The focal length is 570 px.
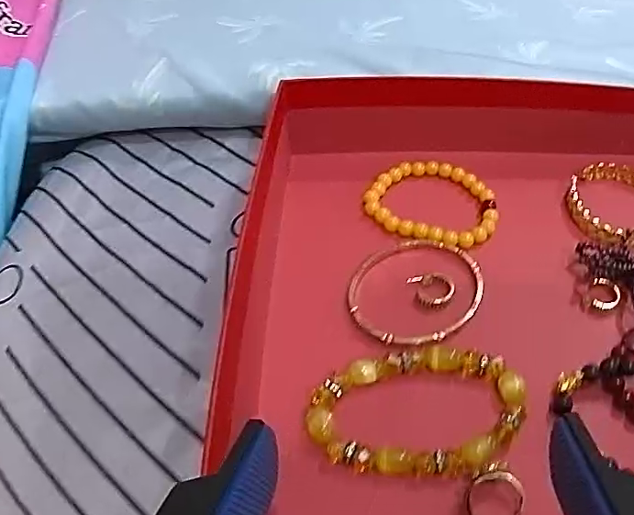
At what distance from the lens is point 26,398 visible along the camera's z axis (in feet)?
0.731

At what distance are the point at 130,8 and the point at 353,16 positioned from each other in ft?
0.589

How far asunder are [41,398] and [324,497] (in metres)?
0.132

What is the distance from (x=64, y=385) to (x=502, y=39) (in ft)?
1.059

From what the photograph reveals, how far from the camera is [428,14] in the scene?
0.361 metres

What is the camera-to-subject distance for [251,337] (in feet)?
0.697

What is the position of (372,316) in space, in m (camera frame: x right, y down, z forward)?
(0.023, 0.025, 0.237)

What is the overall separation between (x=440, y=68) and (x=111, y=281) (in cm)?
21.5

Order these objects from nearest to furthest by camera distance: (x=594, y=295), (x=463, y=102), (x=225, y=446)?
(x=225, y=446)
(x=594, y=295)
(x=463, y=102)

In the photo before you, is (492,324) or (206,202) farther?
(206,202)

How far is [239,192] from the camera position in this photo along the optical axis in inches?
11.90

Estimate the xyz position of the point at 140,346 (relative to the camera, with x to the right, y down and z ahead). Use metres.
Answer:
(-0.078, 0.038, 0.239)

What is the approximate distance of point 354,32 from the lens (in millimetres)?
345

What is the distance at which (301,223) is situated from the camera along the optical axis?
279mm

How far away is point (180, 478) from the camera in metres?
0.196

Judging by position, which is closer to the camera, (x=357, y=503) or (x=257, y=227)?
(x=357, y=503)

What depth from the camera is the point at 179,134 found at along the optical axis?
0.343 meters

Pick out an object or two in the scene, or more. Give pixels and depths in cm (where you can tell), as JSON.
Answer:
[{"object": "red tray", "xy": [262, 195], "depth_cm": 23.8}, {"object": "ring", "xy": [495, 508]}, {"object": "gold cuff", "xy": [617, 209], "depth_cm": 26.7}, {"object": "yellow stone bracelet", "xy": [414, 413]}, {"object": "thin bangle", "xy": [417, 291]}, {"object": "orange bead bracelet", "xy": [428, 217]}]
